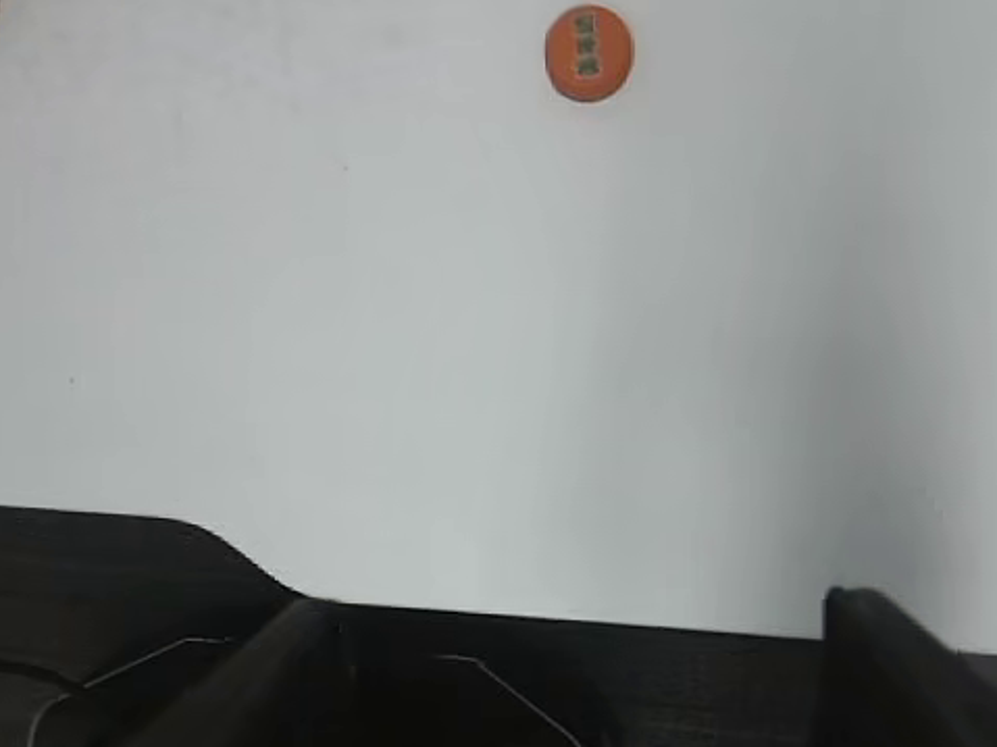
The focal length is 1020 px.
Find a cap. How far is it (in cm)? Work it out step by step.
Pixel: (585, 48)
Edges: (546, 54), (633, 54)
Size in the image = 633 - 546 = 87 px
Actual size ≈ 2.9 cm
Depth = focal length * actual size / size in the image = 1020 * 2.9 / 87 = 34.0 cm
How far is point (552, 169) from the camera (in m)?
0.35
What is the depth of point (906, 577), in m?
0.34
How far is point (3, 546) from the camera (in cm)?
115.7
